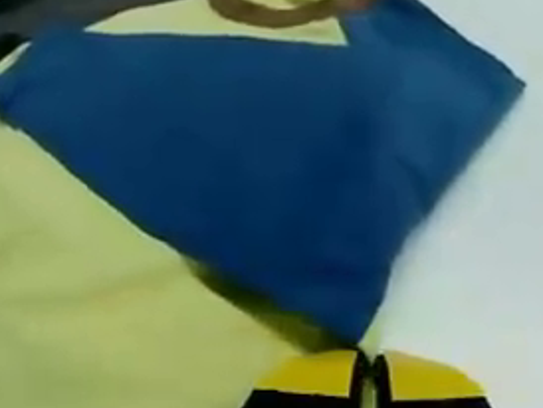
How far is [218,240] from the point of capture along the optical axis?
15.1 cm

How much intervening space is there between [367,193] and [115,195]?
0.351ft

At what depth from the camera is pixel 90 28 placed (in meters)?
0.275

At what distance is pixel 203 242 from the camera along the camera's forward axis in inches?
6.01

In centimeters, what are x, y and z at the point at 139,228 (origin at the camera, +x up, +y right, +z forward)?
(-1.1, -5.4, 16.4)

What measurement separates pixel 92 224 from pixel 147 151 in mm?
41

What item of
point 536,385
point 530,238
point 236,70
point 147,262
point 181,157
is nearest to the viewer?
point 536,385

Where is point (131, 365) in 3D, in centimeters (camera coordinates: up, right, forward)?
(-5.6, -5.1, 13.4)

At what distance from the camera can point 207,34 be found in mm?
233

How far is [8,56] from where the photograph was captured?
0.284m

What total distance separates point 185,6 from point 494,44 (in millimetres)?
201

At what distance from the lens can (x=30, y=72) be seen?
0.241m

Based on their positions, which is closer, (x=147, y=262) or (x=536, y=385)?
(x=536, y=385)

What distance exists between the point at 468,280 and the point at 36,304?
0.168m

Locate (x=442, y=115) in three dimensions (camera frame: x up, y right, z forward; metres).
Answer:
(0.037, 0.071, 0.163)

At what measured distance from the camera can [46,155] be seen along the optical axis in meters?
0.203

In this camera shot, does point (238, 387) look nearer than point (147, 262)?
Yes

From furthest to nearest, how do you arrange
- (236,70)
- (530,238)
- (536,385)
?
(236,70) > (530,238) > (536,385)

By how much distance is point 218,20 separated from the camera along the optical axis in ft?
0.793

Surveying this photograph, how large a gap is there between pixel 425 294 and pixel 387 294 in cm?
1.3

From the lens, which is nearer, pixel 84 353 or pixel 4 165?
pixel 84 353

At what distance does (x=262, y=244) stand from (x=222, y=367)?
4.4 centimetres

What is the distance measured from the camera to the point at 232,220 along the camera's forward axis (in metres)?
0.153
